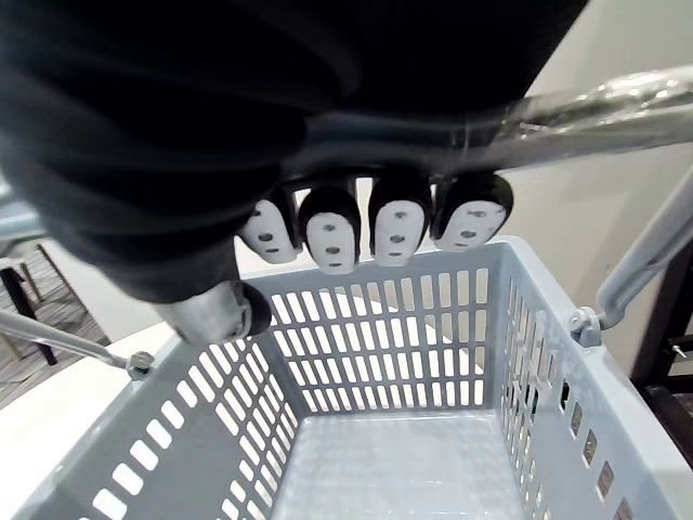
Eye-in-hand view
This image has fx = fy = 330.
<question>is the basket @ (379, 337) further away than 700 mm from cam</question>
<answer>no</answer>
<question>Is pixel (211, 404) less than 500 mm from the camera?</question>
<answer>yes</answer>
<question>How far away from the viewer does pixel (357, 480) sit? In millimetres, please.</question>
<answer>306 mm</answer>
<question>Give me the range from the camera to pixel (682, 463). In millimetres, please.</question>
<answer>88 mm</answer>
